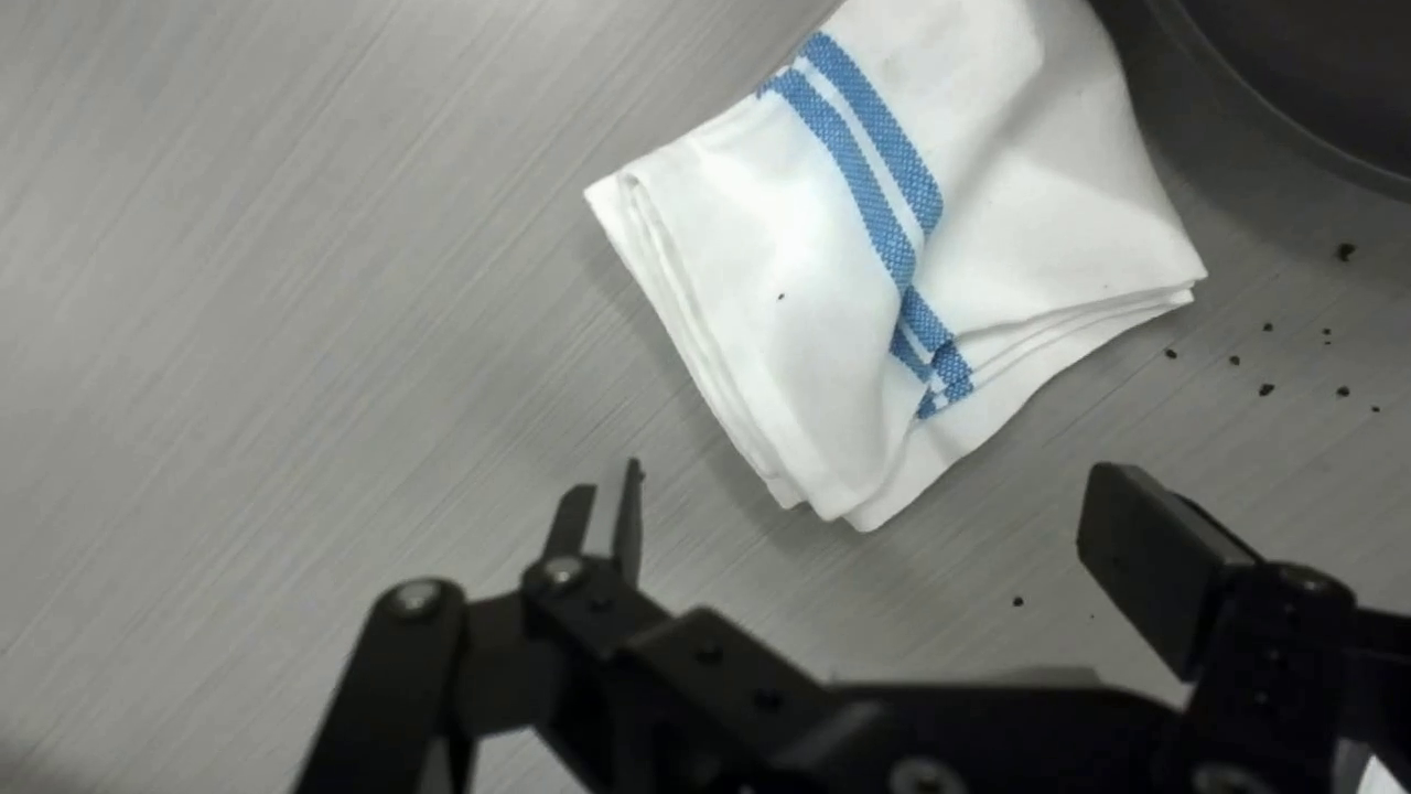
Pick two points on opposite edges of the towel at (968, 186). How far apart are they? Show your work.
Physical size ≈ 16.4 cm
Endpoints: (697, 383), (1121, 77)
Apparent size = √((1121 − 697)² + (383 − 77)²) = 523 px
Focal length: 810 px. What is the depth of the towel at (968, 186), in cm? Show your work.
Distance from the camera = focal length × physical size / apparent size = 810 × 16.4 / 523 = 25.4 cm
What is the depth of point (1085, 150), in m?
0.254
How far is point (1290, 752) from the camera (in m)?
0.078
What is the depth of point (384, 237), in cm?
29.4
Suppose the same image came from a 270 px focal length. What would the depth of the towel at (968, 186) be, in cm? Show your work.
Distance from the camera = focal length × physical size / apparent size = 270 × 16.4 / 523 = 8.5 cm
